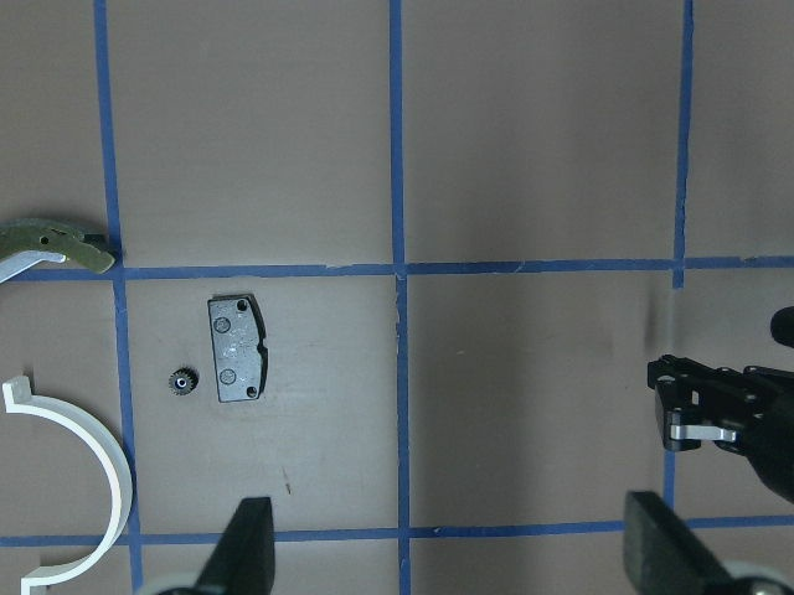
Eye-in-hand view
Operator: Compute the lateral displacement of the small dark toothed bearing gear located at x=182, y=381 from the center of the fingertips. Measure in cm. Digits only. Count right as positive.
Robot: -20.2
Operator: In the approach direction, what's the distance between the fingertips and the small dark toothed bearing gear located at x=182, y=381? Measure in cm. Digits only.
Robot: 33.0
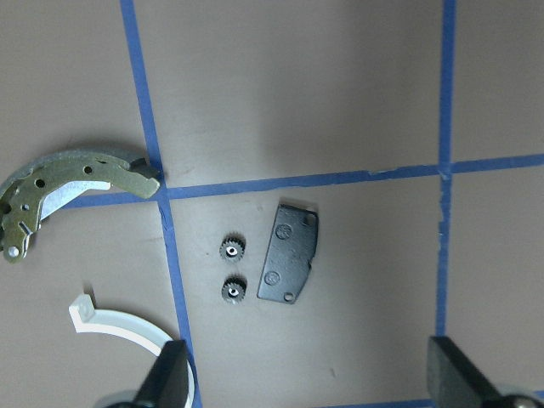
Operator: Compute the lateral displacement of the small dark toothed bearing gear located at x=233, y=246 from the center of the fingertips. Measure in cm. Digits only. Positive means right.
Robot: -5.0
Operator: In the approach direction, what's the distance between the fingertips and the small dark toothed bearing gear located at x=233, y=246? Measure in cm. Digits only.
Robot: 18.5
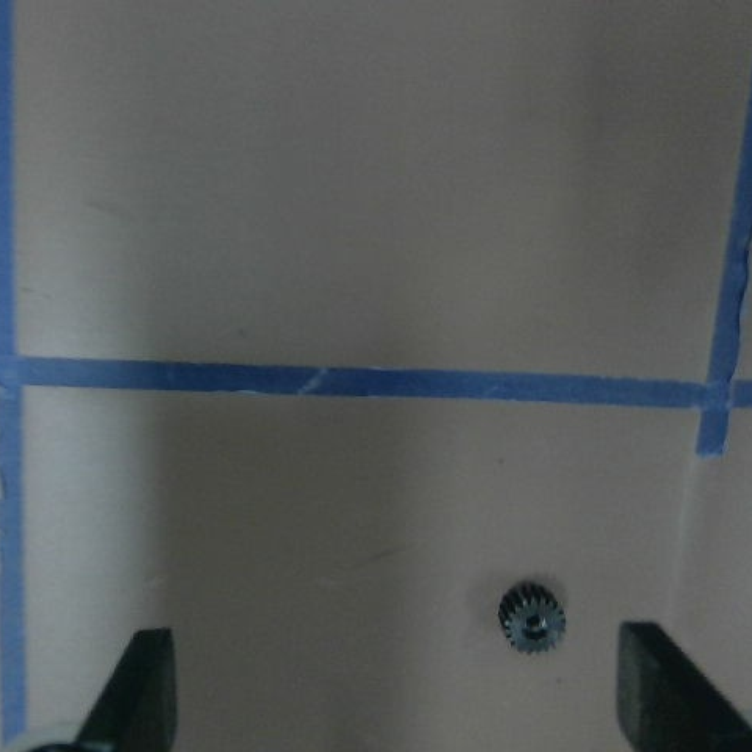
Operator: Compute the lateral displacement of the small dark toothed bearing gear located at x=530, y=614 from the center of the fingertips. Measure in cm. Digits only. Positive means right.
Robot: +5.7
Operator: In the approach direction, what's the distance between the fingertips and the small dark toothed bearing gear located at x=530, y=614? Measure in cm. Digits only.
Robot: 9.7
